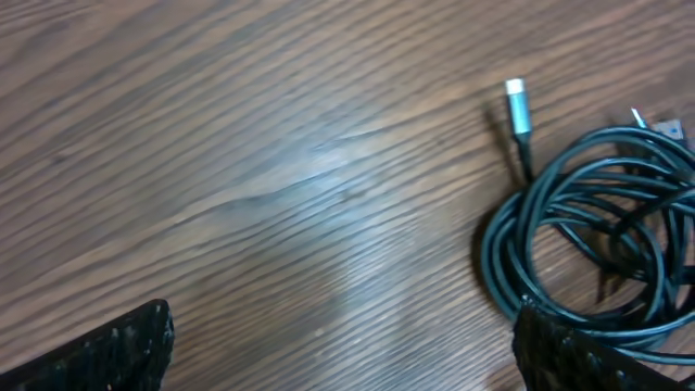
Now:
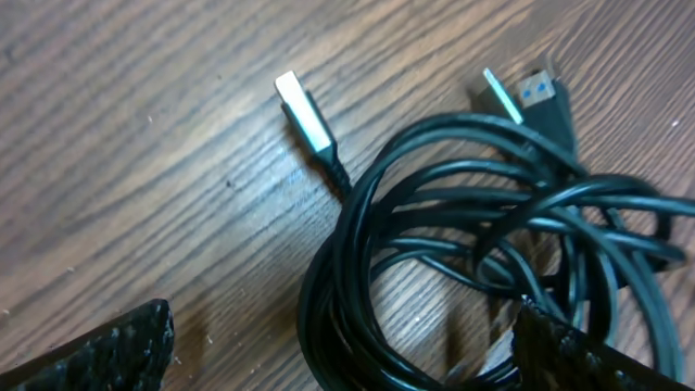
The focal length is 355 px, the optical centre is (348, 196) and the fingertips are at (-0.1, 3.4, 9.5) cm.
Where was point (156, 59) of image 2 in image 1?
[406, 46]
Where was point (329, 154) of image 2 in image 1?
[524, 138]
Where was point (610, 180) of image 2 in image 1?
out of view
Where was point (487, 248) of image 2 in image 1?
[627, 225]
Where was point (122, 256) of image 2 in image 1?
[363, 171]
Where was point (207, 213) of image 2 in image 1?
[423, 158]
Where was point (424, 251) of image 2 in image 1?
[569, 220]
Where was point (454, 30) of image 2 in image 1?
[608, 77]
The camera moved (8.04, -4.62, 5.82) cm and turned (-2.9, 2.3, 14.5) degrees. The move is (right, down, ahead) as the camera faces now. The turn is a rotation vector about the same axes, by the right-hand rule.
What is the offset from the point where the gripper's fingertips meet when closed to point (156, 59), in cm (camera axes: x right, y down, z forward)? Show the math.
Same point in image 1: (406, 46)
Lens distortion: small
With the camera's turn undone = (406, 46) rotated by (2.9, -2.3, -14.5) degrees = (350, 17)
Shift in x = 350 - 156 = 194 px
Pixels from centre = 350 - 348 = 2 px
Depth = (focal length * move right - pixels from centre * move ahead) / shift = (355 * 8.04 - 2 * 5.82) / 194 = (2854.2 - 11.64) / 194 = 2842.56 / 194 = 14.7 cm
Right of the camera = (x - centre x) * depth / focal length = (156 - 348) * 14.7 / 355 = -8.0 cm
Down from the camera = (y - centre y) * depth / focal length = (59 - 196) * 14.7 / 355 = -5.7 cm
Offset = (right, down, depth) - fingertips = (-8.0, -5.7, 14.7) - (-0.1, 3.4, 9.5) = (-7.9, -9.1, 5.2) cm
Would the fingertips close on that exact spot? no
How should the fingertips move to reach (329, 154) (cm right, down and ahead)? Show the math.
Same point in image 1: (524, 138)
Lens distortion: small
With the camera's turn undone = (524, 138) rotated by (2.9, -2.3, -14.5) degrees = (487, 80)
Shift in x = 487 - 329 = 158 px
Pixels from centre = 487 - 348 = 139 px
Depth = (focal length * move right - pixels from centre * move ahead) / shift = (355 * 8.04 - 139 * 5.82) / 158 = (2854.2 - 808.98) / 158 = 2045.22 / 158 = 12.9 cm
Right of the camera = (x - centre x) * depth / focal length = (329 - 348) * 12.9 / 355 = -0.7 cm
Down from the camera = (y - centre y) * depth / focal length = (154 - 196) * 12.9 / 355 = -1.5 cm
Offset = (right, down, depth) - fingertips = (-0.7, -1.5, 12.9) - (-0.1, 3.4, 9.5) = (-0.6, -4.9, 3.4) cm
Would the fingertips close on that exact spot? no
